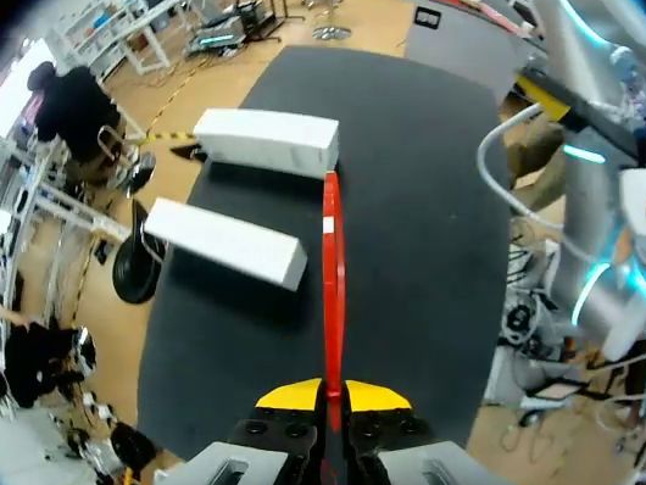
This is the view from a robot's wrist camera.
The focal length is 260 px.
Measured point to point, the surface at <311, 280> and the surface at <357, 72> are 58.4 cm apart.
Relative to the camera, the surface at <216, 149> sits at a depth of 48.1 cm.
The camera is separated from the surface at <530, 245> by 100.4 cm.
